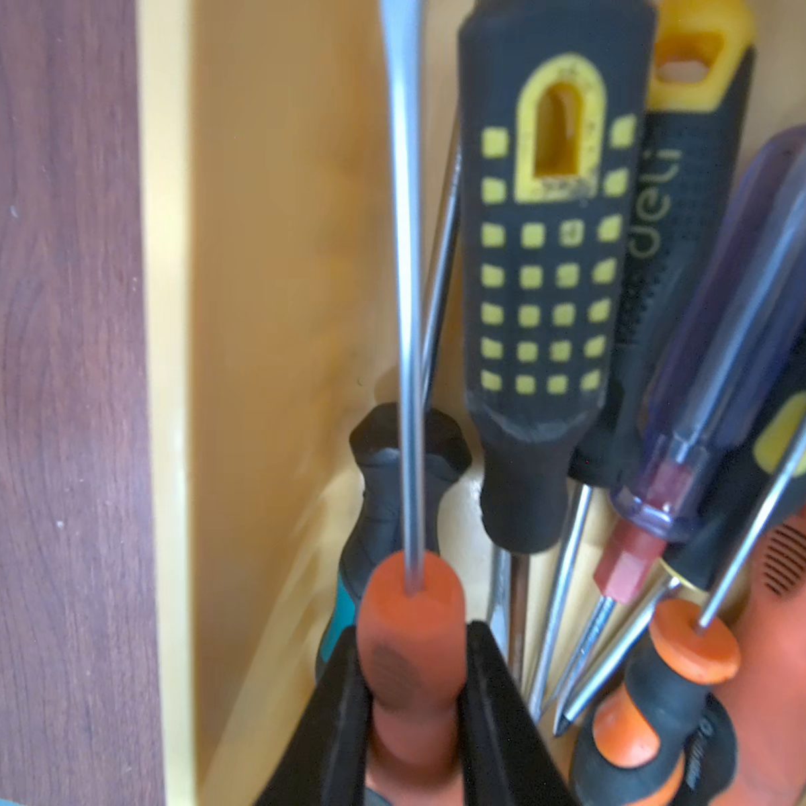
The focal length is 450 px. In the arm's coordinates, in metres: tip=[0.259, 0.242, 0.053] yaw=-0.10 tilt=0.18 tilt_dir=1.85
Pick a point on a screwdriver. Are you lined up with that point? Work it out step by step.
Screwdriver: pixel (411, 599)
Spot straight below the gripper: (421, 654)
Offset right in the image ≈ -0.001 m
Offset up in the image ≈ 0.025 m
Image right, in the arm's axes = (cos(yaw), sin(yaw)) = (cos(-0.10), sin(-0.10)) = (0.995, -0.100)
Image up, in the arm's axes = (-sin(yaw), cos(yaw)) = (0.100, 0.995)
Move = offset right × image right + offset up × image up = -0.001 × (0.995, -0.100) + 0.025 × (0.100, 0.995) = (0.002, 0.025) m
Goal = tip + move = (0.259, 0.242) + (0.002, 0.025) = (0.261, 0.267) m
Length of the move = √(0.002² + 0.025²) = 0.025 m
Lined up (within 0.02 m)? 0.025 ≥ 0.02, so no
